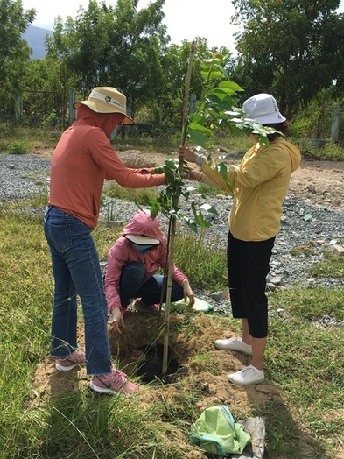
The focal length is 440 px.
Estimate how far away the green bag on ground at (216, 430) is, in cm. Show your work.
Opposite edges: (198, 417), (244, 449)
True size ≈ 28.5 cm
Size in the image = √((244 - 198)² + (449 - 417)²) = 56 px
Depth = focal length × true size / size in the image = 440 × 28.5 / 56 = 223.9 cm
